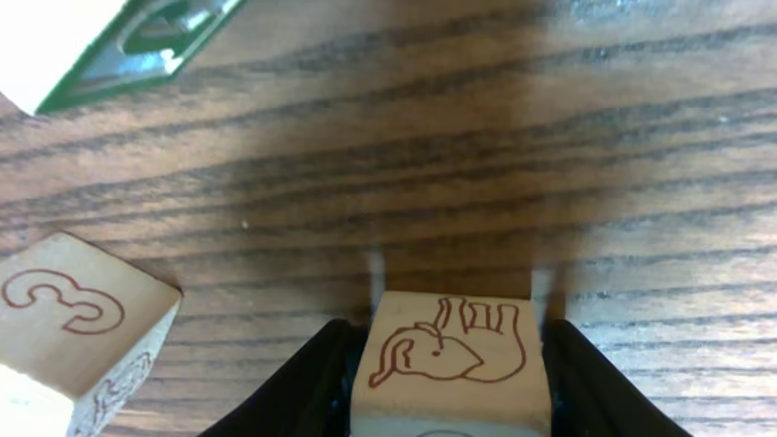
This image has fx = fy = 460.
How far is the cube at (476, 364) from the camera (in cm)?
7.6
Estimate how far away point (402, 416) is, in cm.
6.9
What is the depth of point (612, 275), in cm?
9.1
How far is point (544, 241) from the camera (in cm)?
8.9
